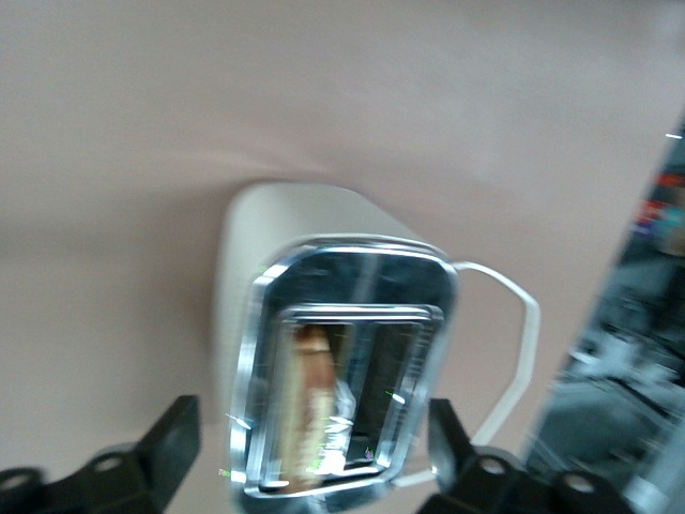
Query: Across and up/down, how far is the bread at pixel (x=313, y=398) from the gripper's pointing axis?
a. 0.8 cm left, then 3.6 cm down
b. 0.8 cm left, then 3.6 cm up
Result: a. 0.8 cm left, then 3.6 cm down
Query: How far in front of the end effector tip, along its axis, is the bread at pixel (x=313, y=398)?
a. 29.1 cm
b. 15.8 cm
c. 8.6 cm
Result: c. 8.6 cm
